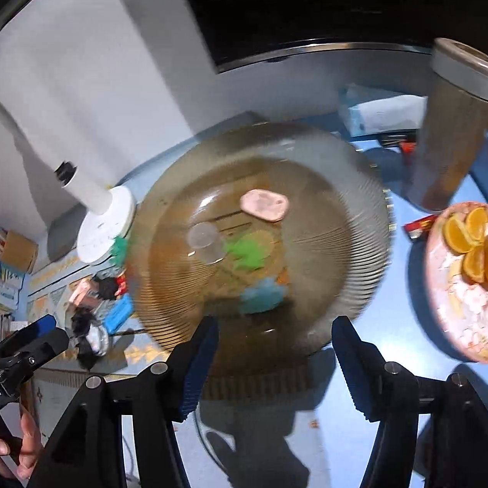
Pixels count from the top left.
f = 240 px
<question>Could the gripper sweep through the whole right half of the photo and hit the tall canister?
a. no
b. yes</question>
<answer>b.</answer>
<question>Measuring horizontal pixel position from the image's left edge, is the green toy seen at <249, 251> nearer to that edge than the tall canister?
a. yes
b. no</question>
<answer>a.</answer>
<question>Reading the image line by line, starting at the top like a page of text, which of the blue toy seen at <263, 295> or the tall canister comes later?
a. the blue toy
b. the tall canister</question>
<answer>a.</answer>
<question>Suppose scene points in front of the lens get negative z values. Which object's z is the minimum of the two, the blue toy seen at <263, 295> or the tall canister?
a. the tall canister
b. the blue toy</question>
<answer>b.</answer>
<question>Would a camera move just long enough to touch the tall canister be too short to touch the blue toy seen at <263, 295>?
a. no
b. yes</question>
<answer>b.</answer>
